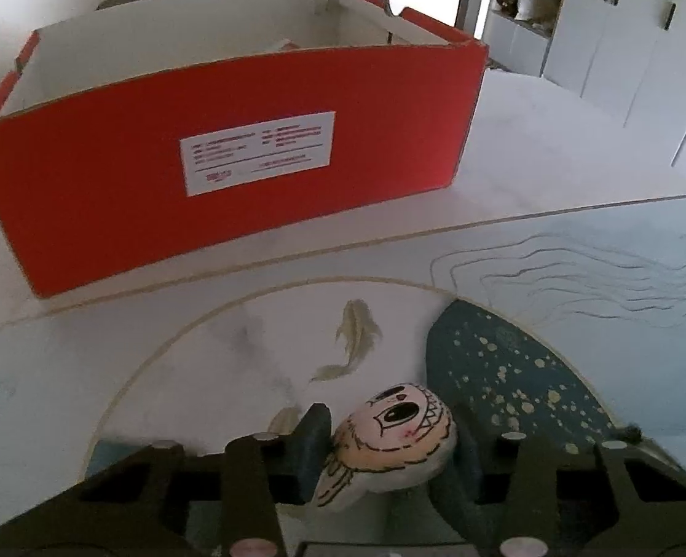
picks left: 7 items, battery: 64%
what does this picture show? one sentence A gripper's view of a small cartoon-faced object between its fingers, with an open red box behind it on a decorated surface.
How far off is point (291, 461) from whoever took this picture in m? 0.097
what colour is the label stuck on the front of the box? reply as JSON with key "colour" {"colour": "white"}
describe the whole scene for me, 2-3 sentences A dark gripper at the bottom of the view has a small pale object with a cartoon face between its fingers. Behind it, an open red box with a white label sits on a pale surface decorated with a fish, wavy lines and a dark speckled patch. White cabinets are visible in the top right.
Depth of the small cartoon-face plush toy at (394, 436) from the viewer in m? 0.121
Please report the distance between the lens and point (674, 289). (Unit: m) 0.261
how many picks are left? 7 items
